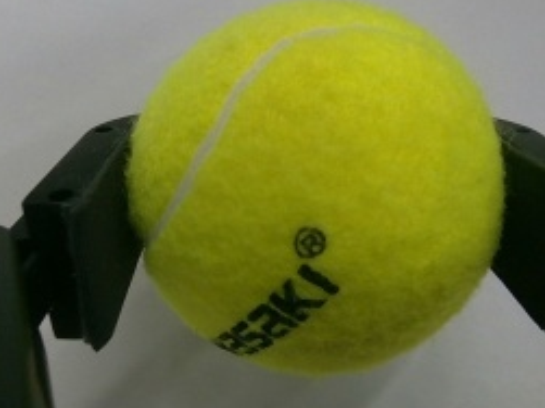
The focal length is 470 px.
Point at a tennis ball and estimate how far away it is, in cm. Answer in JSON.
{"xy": [315, 172], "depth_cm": 6.9}
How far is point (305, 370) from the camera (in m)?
0.085
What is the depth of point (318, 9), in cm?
7.9
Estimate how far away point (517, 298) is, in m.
0.093
